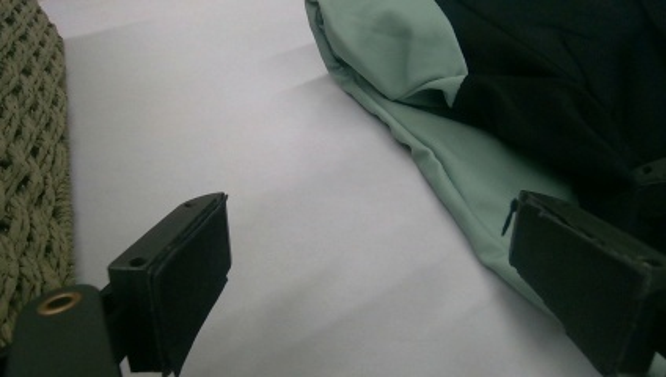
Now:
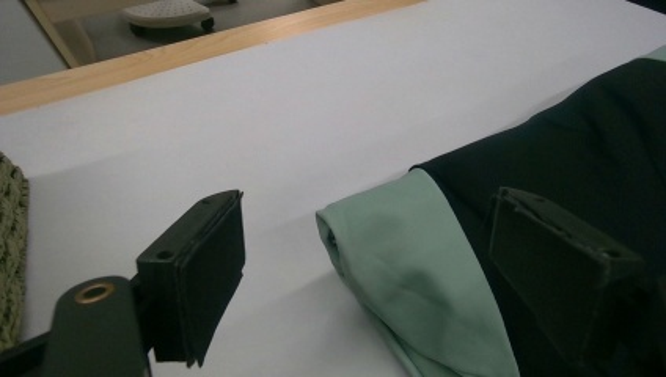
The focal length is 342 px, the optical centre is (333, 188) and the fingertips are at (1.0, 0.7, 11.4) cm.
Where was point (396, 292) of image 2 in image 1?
[369, 37]
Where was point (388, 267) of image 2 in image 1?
[362, 20]
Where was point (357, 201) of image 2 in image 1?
out of view
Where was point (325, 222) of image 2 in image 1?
[314, 2]
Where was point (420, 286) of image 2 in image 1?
[388, 26]
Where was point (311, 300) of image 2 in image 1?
[302, 95]
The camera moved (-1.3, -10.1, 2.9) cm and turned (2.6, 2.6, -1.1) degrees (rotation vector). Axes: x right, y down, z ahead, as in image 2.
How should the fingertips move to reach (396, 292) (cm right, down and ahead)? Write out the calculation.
Same point in image 1: (369, 37)
Lens distortion: small
Without the rotation = (369, 37) rotated by (-2.6, -2.6, 1.1) degrees = (356, 56)
Disparity in y = 56 − 292 = -236 px
Pixels from centre = 56 − 188 = -132 px
Depth = (focal length × move down − pixels from centre × move ahead) ÷ disparity = (342 × (-10.1) − (-132) × 2.9) ÷ (-236) = (-3454.2 − (-382.8)) ÷ (-236) = -3071.4 ÷ (-236) = 13.0 cm
Right of the camera = (x − centre x) × depth ÷ focal length = (396 − 333) × 13.0 ÷ 342 = 2.4 cm
Down from the camera = (y − centre y) × depth ÷ focal length = (292 − 188) × 13.0 ÷ 342 = 4.0 cm
Offset = (right, down, depth) − fingertips = (2.4, 4.0, 13.0) − (1.0, 0.7, 11.4) = (1.4, 3.3, 1.6) cm
If I closed now, would that point be between the fingertips? no
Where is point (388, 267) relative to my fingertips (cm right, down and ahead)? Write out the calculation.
Same point in image 1: (362, 20)
Lens distortion: small
Without the rotation = (362, 20) rotated by (-2.6, -2.6, 1.1) degrees = (349, 40)
Disparity in y = 40 − 267 = -227 px
Pixels from centre = 40 − 188 = -148 px
Depth = (focal length × move down − pixels from centre × move ahead) ÷ disparity = (342 × (-10.1) − (-148) × 2.9) ÷ (-227) = (-3454.2 − (-429.2)) ÷ (-227) = -3025 ÷ (-227) = 13.3 cm
Right of the camera = (x − centre x) × depth ÷ focal length = (388 − 333) × 13.3 ÷ 342 = 2.1 cm
Down from the camera = (y − centre y) × depth ÷ focal length = (267 − 188) × 13.3 ÷ 342 = 3.1 cm
Offset = (right, down, depth) − fingertips = (2.1, 3.1, 13.3) − (1.0, 0.7, 11.4) = (1.1, 2.4, 1.9) cm
If I closed now, would that point be between the fingertips? no
